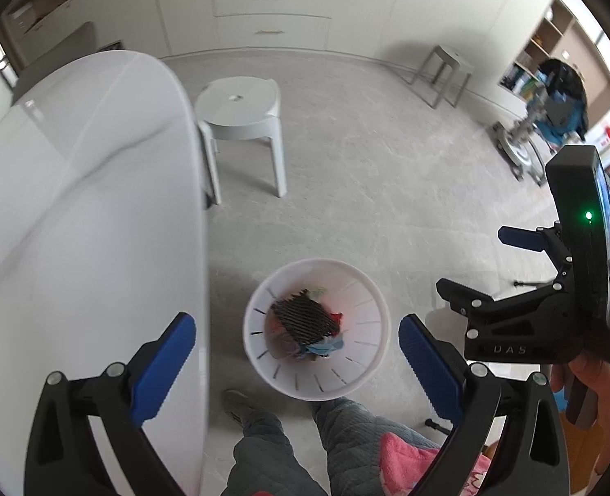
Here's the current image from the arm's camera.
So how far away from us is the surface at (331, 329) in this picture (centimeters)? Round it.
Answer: 54 cm
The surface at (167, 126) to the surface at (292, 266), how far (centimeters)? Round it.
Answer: 30 cm
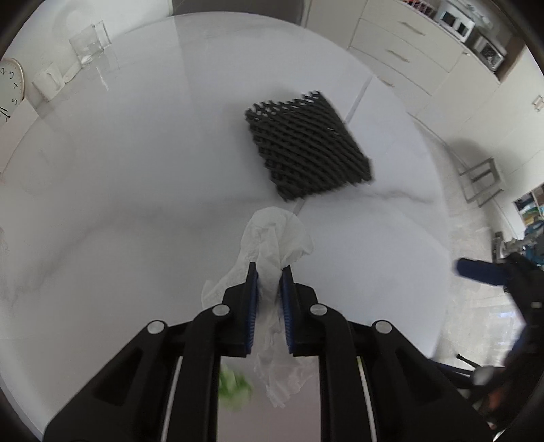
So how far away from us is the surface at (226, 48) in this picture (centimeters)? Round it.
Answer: 29 cm
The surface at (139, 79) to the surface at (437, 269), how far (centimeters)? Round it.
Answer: 54 cm
